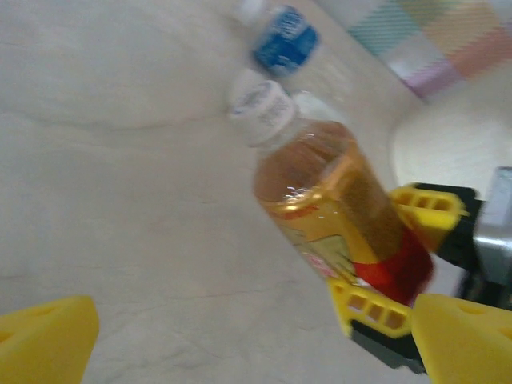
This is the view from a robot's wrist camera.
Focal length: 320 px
fingertip line-up move for the orange bottle at (x=328, y=193):
1.5 inches to the right, then 0.2 inches up
the blurred blue-labelled bottle at (x=286, y=41) depth from viewpoint:
12.8 inches
horizontal and vertical TCP correction for the blurred blue-labelled bottle at (x=286, y=41):
1.4 inches to the right, then 2.8 inches up
jaw tips to the orange bottle at (x=328, y=193) forward along the approach axis:
2.8 inches
